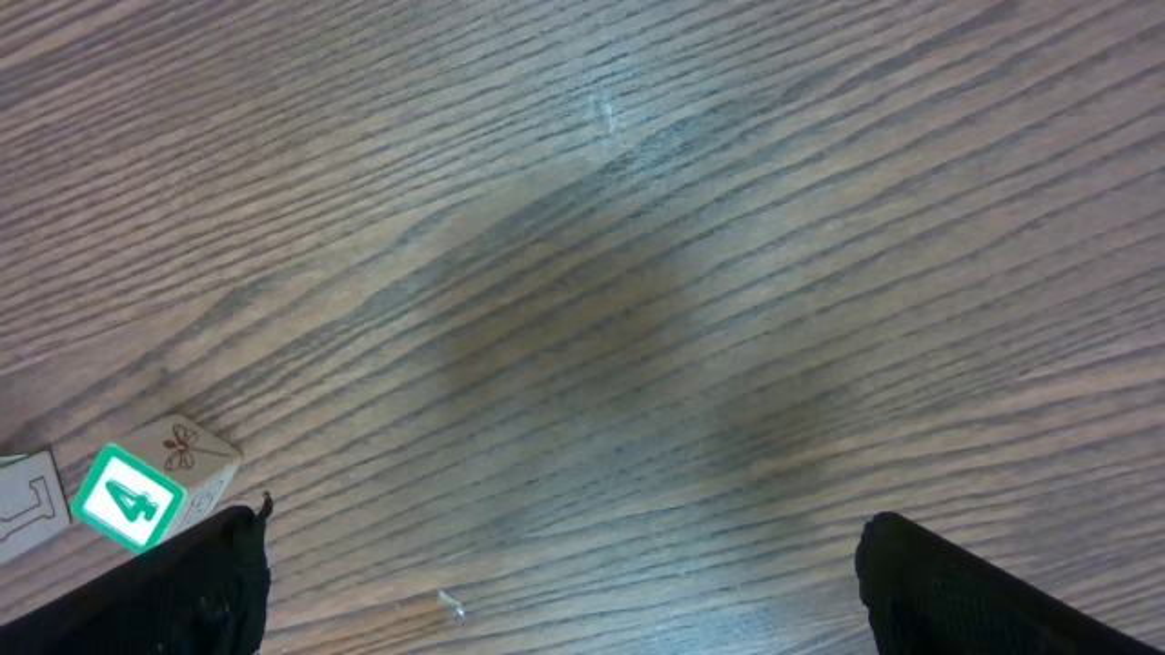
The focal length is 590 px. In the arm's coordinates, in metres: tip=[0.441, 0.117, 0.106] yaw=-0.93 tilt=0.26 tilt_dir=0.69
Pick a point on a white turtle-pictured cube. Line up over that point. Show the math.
White turtle-pictured cube: at (159, 475)
Where the gripper would land: (583, 373)
Error right in the image: about -0.133 m
Error up in the image: about -0.028 m
Image right, in the arm's axes = (cos(yaw), sin(yaw)) = (cos(-0.93), sin(-0.93)) = (0.598, -0.802)
Image up, in the arm's axes = (-sin(yaw), cos(yaw)) = (0.802, 0.598)
Move = error right * image right + error up * image up = -0.133 * (0.598, -0.802) + (-0.028) * (0.802, 0.598) = (-0.102, 0.090) m
New position = tip + move = (0.441, 0.117) + (-0.102, 0.090) = (0.339, 0.207) m
Length of the move = sqrt((-0.102)^2 + 0.090^2) = 0.136 m
Lined up before moving (within 0.02 m)? 0.136 >= 0.02, so no
